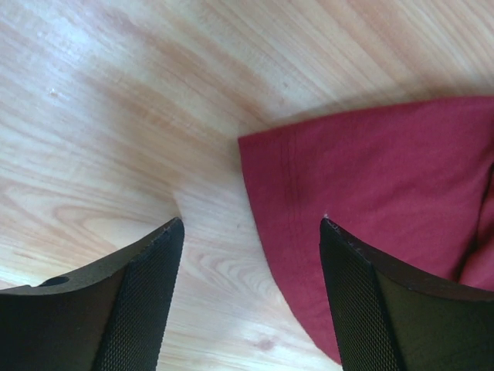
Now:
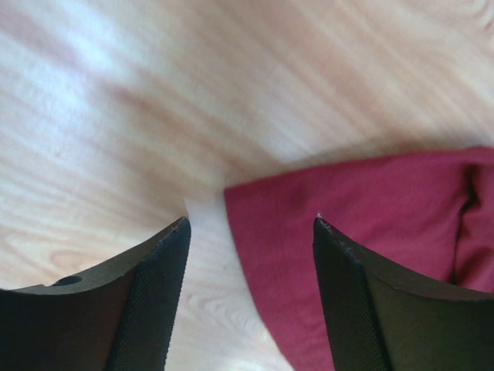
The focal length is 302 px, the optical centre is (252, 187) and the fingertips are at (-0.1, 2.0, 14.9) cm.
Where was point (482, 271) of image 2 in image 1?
out of view
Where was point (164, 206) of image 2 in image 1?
[172, 158]
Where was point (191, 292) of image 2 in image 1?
[203, 252]
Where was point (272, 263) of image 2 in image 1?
[288, 221]
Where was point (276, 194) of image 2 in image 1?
[295, 145]
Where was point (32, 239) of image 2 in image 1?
[32, 192]
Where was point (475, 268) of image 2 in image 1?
out of view
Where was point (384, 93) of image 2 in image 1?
[420, 28]
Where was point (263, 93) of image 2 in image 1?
[282, 25]
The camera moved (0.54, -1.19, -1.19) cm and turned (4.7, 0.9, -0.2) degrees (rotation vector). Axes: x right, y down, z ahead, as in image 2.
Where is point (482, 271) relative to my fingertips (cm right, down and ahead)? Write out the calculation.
Match in image 1: out of view, so can't triangulate
Depth by eye ≈ 20.7 cm
Right of the camera ≈ 16.0 cm
Down from the camera ≈ 5.8 cm
Offset = (right, down, depth) - fingertips = (16.0, 5.8, 20.7) - (-0.1, 2.0, 14.9) = (16.1, 3.8, 5.8) cm
If I closed now, would that point be between the fingertips? no
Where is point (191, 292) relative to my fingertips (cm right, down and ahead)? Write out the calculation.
Match in image 1: (203, 252)
Lens distortion: small
Without the rotation = (203, 252) rotated by (-4.7, -0.9, 0.2) degrees = (197, 278)
Shift in y = 278 - 292 = -14 px
Pixels from centre = 278 - 187 = 91 px
Depth = (focal length * move down - pixels from centre * move ahead) / shift = (302 * (-1.19) - 91 * (-1.19)) / (-14) = (-359.38 - (-108.29)) / (-14) = -251.09 / (-14) = 17.9 cm
Right of the camera = (x - centre x) * depth / focal length = (191 - 252) * 17.9 / 302 = -3.6 cm
Down from the camera = (y - centre y) * depth / focal length = (292 - 187) * 17.9 / 302 = 6.2 cm
Offset = (right, down, depth) - fingertips = (-3.6, 6.2, 17.9) - (-0.1, 2.0, 14.9) = (-3.5, 4.2, 3.0) cm
If I closed now, would that point be between the fingertips? no
